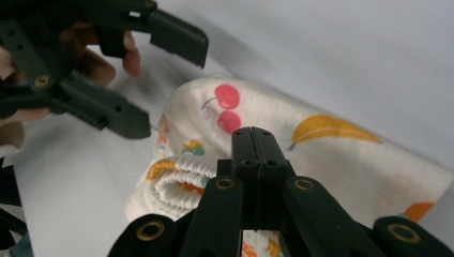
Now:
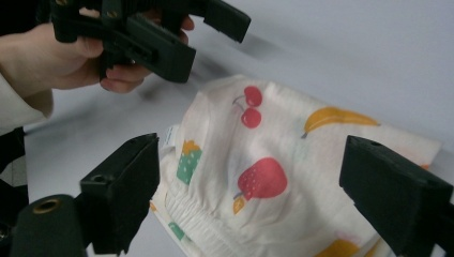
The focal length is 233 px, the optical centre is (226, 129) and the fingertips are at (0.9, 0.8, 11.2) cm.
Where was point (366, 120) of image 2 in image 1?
[366, 135]
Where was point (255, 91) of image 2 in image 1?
[229, 90]
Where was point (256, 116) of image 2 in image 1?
[235, 119]
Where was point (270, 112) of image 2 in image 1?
[251, 116]
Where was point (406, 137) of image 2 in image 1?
[412, 162]
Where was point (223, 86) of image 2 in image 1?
[190, 88]
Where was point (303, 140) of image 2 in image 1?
[290, 153]
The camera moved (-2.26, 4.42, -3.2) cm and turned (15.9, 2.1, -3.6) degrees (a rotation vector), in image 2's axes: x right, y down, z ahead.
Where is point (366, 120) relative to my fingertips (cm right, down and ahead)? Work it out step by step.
Match in image 1: (366, 135)
Lens distortion: small
Corrected for the turn = (366, 135) rotated by (-15.9, -2.1, 3.6) degrees = (359, 210)
Parallax in y = 210 - 120 = 90 px
Pixels from centre = 210 - 129 = 81 px
Depth = (focal length × move down - pixels from centre × move ahead) / parallax = (233 × 4.42 - 81 × (-3.2)) / 90 = (1029.86 - (-259.2)) / 90 = 1289.06 / 90 = 14.3 cm
Right of the camera = (x - centre x) × depth / focal length = (366 - 226) × 14.3 / 233 = 8.6 cm
Down from the camera = (y - centre y) × depth / focal length = (120 - 129) × 14.3 / 233 = -0.6 cm
Offset = (right, down, depth) - fingertips = (8.6, -0.6, 14.3) - (0.9, 0.8, 11.2) = (7.7, -1.4, 3.1) cm
Between the fingers? no
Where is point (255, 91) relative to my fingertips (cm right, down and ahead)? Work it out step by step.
Match in image 1: (229, 90)
Lens distortion: small
Corrected for the turn = (229, 90) rotated by (-15.9, -2.1, 3.6) degrees = (221, 155)
Parallax in y = 155 - 91 = 64 px
Pixels from centre = 155 - 129 = 26 px
Depth = (focal length × move down - pixels from centre × move ahead) / parallax = (233 × 4.42 - 26 × (-3.2)) / 64 = (1029.86 - (-83.2)) / 64 = 1113.06 / 64 = 17.4 cm
Right of the camera = (x - centre x) × depth / focal length = (255 - 226) × 17.4 / 233 = 2.2 cm
Down from the camera = (y - centre y) × depth / focal length = (91 - 129) × 17.4 / 233 = -2.8 cm
Offset = (right, down, depth) - fingertips = (2.2, -2.8, 17.4) - (0.9, 0.8, 11.2) = (1.3, -3.6, 6.2) cm
Between the fingers? no
